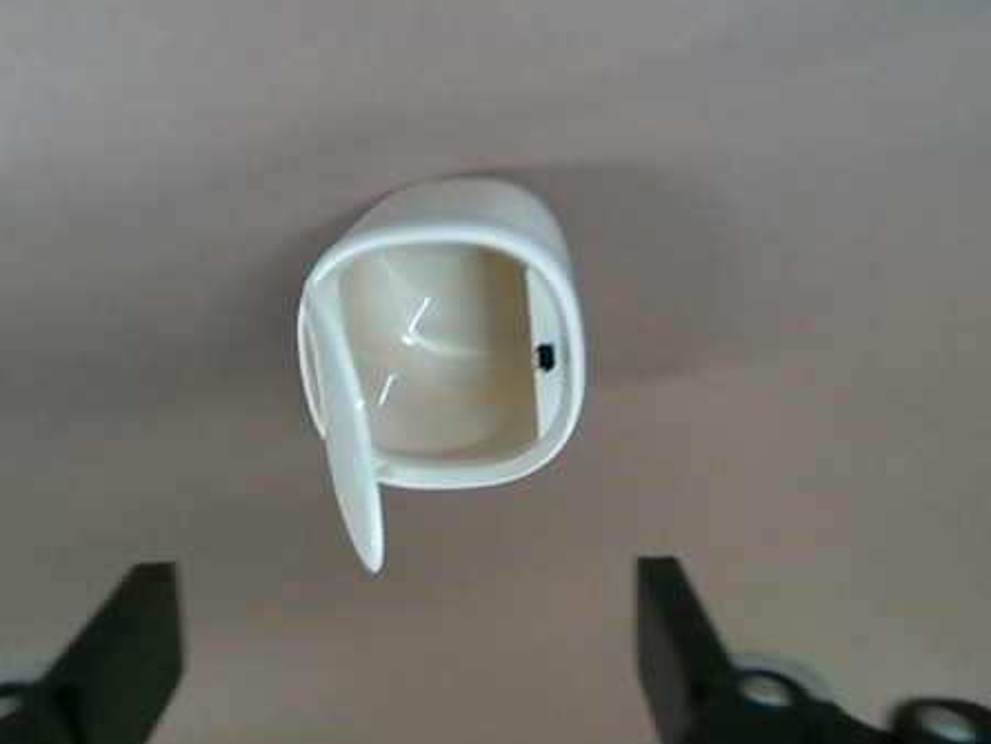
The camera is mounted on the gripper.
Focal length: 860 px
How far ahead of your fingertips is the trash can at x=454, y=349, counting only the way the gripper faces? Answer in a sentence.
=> Along the tool axis, the trash can at x=454, y=349 sits beyond the tool tip by 0.343 metres.
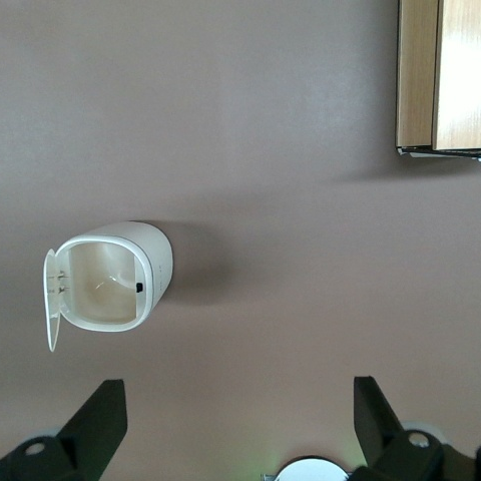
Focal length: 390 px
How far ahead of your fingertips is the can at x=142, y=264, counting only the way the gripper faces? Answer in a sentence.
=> Along the tool axis, the can at x=142, y=264 sits beyond the tool tip by 0.332 metres.
